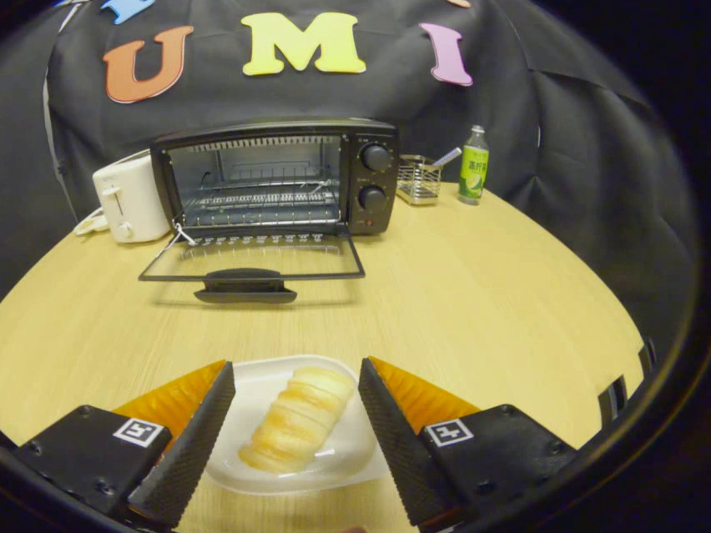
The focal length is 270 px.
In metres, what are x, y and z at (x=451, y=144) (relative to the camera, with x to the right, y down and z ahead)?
(0.330, -0.441, 0.767)

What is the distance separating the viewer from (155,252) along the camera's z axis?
1.127ft

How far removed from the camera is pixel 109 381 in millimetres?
161

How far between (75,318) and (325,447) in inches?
14.04

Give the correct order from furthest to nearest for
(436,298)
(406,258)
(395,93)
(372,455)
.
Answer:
(395,93), (406,258), (436,298), (372,455)

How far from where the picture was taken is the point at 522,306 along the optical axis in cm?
30.9

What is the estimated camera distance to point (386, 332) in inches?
10.48

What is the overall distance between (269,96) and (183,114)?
0.814 ft

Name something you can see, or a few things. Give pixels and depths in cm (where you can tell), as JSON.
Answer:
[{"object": "black toaster oven", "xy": [276, 177], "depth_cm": 51.9}, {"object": "white pop-up toaster", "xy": [131, 197], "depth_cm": 30.1}, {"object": "white plate", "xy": [335, 455], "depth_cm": 15.6}, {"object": "green bottle", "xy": [474, 166], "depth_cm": 52.1}, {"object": "small wire basket", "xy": [421, 180]}, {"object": "round wooden table", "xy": [476, 298], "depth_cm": 31.7}]

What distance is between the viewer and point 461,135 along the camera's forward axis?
0.754 m

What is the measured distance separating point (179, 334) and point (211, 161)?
1.264 ft

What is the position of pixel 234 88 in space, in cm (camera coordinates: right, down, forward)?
(-28.7, -55.2, 52.7)

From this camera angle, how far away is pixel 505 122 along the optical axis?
737 millimetres

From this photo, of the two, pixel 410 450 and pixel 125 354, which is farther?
pixel 125 354

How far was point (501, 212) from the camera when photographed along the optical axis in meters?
0.556

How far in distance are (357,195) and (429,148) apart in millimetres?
562

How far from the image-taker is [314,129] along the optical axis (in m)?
0.294

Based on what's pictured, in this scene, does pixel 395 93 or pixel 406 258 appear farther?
pixel 395 93
